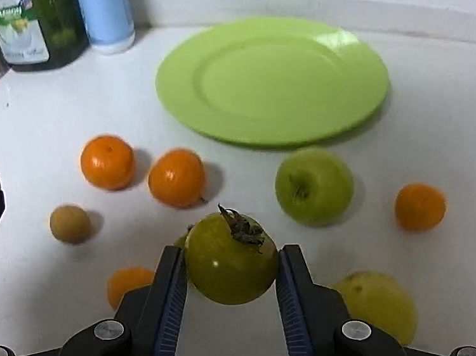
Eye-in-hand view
[INFO] the yellow-green persimmon at (232, 265) ↔ the green apple at (313, 186) distance: 0.130 metres
[INFO] the green plate at (271, 80) to the small mandarin at (419, 205) dist: 0.197 metres
